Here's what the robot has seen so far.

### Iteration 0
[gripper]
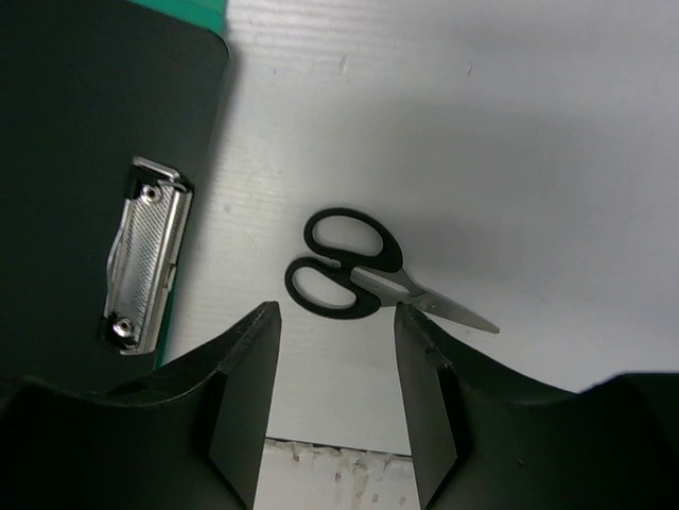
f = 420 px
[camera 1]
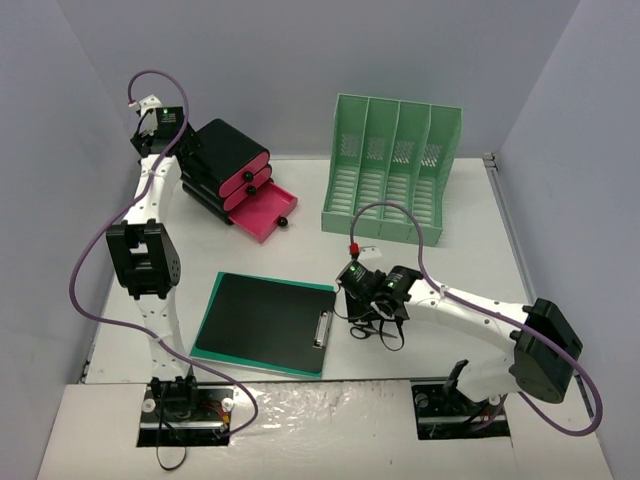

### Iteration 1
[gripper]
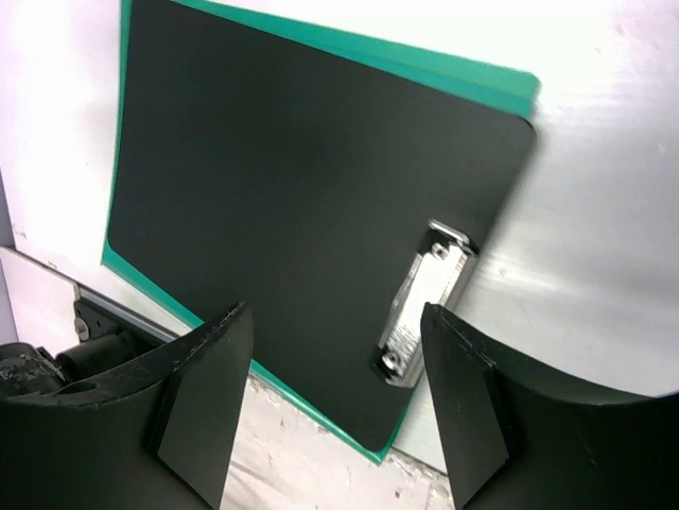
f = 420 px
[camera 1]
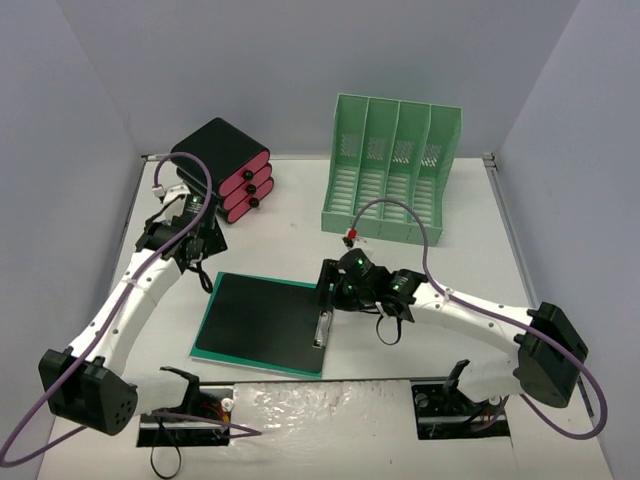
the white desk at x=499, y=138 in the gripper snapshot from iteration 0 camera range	19 centimetres
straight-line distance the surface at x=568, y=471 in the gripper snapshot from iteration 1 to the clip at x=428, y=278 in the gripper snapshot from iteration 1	18 centimetres
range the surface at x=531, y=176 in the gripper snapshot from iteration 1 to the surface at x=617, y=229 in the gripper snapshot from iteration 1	4 centimetres
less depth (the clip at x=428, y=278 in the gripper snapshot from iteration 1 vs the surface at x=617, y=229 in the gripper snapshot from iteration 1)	the surface at x=617, y=229 in the gripper snapshot from iteration 1
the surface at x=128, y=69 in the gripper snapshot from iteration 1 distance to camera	33 centimetres
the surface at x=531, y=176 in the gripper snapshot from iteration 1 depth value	20 centimetres
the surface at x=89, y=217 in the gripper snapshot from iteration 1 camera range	43 centimetres
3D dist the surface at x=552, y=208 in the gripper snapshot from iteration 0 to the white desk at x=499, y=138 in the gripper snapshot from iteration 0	4 centimetres
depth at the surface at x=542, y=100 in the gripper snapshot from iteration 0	18 centimetres
